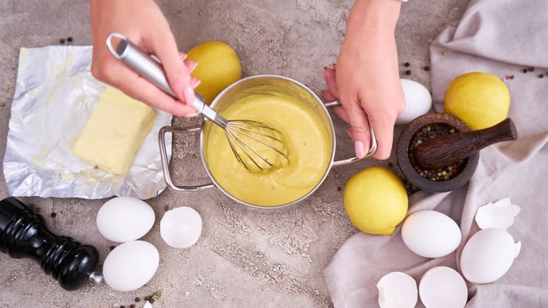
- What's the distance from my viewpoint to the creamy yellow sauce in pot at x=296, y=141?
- 553 millimetres.
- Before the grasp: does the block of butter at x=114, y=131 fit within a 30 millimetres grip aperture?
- No.
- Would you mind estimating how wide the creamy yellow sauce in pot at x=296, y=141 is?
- 113 millimetres.
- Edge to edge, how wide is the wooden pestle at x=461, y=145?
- 23 millimetres.
